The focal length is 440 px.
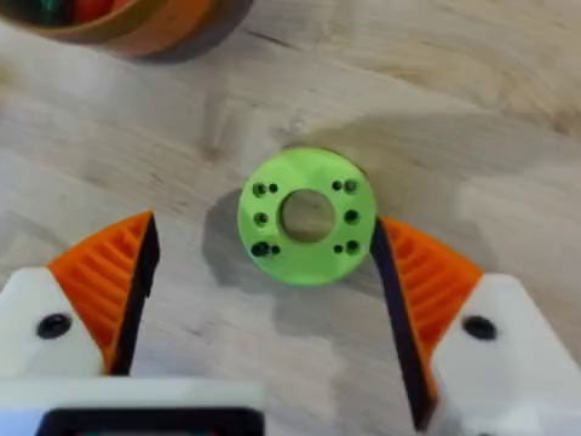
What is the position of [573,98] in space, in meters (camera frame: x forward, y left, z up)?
(0.281, -0.171, 0.073)

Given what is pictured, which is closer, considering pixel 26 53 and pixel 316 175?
pixel 316 175

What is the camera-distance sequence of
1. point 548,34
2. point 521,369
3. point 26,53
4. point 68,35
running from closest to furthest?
point 521,369
point 68,35
point 548,34
point 26,53

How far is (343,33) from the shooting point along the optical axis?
290mm

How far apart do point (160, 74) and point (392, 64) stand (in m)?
0.157

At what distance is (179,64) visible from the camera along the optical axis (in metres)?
0.301

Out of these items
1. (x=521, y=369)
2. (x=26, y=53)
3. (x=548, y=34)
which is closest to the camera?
(x=521, y=369)

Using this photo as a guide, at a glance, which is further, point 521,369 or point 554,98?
point 554,98

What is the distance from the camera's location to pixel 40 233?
0.321m

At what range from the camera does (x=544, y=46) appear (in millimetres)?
280

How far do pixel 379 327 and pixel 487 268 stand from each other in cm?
7.9

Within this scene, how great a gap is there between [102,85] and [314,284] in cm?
20.4

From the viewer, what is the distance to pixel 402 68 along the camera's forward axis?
288 millimetres

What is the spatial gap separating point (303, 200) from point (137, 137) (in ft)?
0.415

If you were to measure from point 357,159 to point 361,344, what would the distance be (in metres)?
0.126

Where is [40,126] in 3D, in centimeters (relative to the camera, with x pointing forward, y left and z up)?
(31.4, 18.5, 6.8)

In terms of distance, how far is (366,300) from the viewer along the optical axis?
30.4 cm

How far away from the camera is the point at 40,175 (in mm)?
317

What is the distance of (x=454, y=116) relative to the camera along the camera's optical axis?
0.288 m

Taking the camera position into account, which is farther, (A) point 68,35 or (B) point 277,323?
(B) point 277,323

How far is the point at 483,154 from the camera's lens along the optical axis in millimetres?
289

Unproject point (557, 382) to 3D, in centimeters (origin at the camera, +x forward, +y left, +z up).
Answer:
(11.3, -6.4, -4.0)

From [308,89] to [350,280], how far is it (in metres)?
0.132
